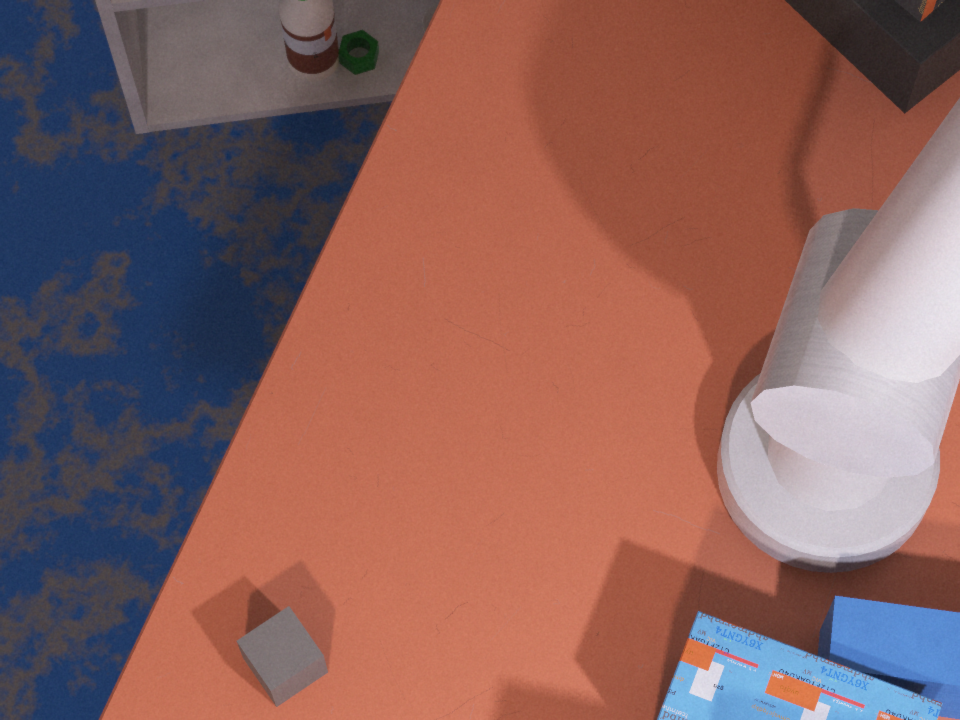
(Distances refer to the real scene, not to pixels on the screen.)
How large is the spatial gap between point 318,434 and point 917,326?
1.356 ft

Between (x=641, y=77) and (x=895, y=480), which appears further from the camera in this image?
(x=641, y=77)

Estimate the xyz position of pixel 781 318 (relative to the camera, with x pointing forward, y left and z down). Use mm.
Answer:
(1126, -149, -21)

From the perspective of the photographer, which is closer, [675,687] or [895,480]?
[675,687]

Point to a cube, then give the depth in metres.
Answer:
[282, 656], 1.217 metres

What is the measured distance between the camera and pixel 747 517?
4.099ft

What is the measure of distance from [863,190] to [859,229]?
0.263 metres

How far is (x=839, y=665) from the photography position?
116.9cm

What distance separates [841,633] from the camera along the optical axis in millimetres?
1189

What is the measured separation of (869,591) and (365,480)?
0.289 meters

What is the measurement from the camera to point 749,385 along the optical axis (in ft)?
4.194

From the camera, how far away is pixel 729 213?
4.454 ft

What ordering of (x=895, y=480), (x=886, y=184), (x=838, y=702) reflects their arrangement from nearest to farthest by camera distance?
(x=838, y=702) → (x=895, y=480) → (x=886, y=184)

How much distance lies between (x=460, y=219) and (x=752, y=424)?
0.729 ft

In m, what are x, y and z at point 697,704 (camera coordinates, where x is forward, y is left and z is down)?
(1.161, -0.111, 0.176)

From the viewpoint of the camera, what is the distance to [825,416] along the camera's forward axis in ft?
3.597

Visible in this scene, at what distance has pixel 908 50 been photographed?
133.3 cm

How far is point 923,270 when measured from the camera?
0.970m
